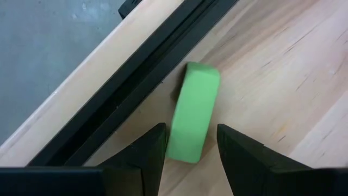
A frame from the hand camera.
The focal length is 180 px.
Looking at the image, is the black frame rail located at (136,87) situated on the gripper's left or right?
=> The answer is left.
